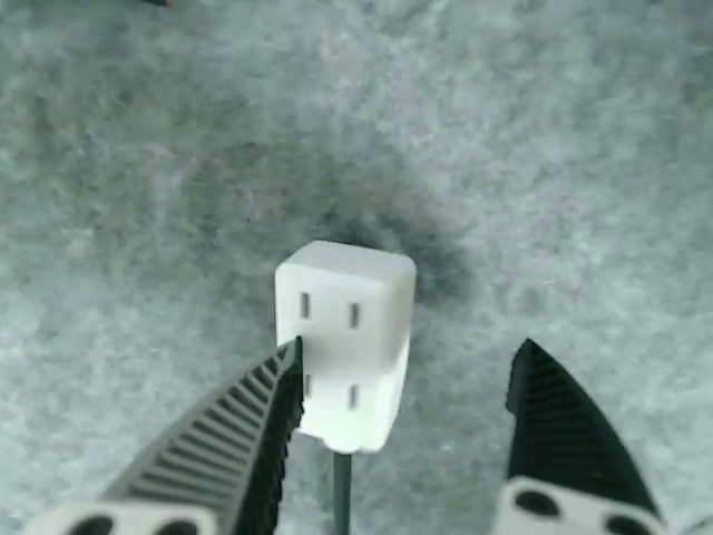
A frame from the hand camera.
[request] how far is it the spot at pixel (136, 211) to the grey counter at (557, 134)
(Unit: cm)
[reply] Close to 10.4 centimetres.
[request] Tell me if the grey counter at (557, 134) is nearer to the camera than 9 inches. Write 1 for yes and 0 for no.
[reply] 1
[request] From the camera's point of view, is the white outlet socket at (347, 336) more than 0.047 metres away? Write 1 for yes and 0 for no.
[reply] 1
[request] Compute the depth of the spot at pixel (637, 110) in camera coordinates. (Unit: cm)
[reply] 11.9 centimetres, roughly.
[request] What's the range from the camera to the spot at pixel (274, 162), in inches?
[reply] Roughly 4.7 inches.
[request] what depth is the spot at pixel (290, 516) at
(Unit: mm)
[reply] It's about 172 millimetres away.
